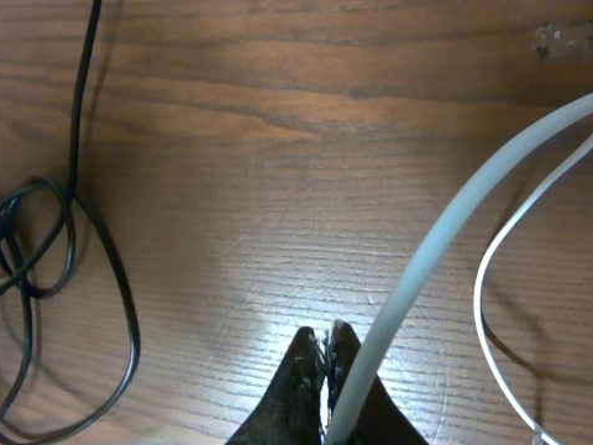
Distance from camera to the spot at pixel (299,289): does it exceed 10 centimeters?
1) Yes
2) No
1
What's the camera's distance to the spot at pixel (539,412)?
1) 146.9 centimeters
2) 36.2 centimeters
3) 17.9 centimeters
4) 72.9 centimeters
3
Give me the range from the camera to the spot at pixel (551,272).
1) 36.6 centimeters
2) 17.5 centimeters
2
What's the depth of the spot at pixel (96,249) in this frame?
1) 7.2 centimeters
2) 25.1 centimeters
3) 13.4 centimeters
2
